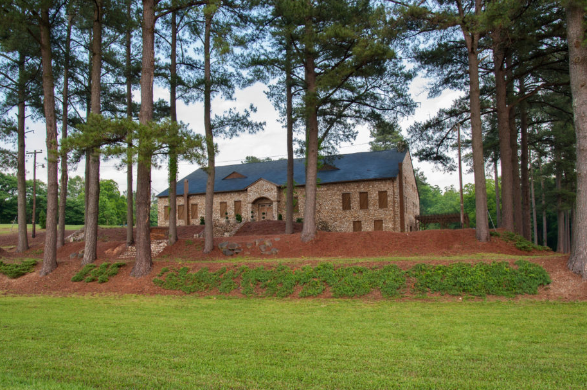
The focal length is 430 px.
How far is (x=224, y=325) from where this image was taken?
755cm

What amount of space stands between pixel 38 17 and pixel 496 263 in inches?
626

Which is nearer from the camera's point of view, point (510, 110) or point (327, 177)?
point (510, 110)

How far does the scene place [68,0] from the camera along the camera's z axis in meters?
14.9

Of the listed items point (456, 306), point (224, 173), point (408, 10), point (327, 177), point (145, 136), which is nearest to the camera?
point (456, 306)

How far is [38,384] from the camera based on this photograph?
4.07m

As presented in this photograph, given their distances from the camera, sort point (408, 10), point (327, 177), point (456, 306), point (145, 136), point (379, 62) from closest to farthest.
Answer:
point (456, 306) < point (145, 136) < point (408, 10) < point (379, 62) < point (327, 177)

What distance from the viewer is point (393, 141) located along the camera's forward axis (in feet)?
167

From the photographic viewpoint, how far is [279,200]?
31.2m

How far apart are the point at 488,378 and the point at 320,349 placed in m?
2.07

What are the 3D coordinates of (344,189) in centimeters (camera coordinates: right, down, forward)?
(348, -40, 2923)

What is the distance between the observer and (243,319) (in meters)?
8.26

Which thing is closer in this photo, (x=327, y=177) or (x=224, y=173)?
(x=327, y=177)

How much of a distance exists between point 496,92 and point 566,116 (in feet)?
33.0

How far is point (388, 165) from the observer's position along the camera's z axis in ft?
97.7

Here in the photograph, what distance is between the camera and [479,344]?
5.71 metres

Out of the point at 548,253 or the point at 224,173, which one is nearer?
the point at 548,253

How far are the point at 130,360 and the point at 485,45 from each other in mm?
17439

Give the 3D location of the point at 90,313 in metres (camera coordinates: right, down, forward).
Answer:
(-4.26, 2.49, 9.10)

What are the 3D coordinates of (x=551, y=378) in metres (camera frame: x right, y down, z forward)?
(2.56, 1.83, 4.22)

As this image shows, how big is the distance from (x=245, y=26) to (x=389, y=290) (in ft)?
37.6

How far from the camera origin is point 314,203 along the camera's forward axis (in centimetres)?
1901

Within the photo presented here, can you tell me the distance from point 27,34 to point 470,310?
1769 cm
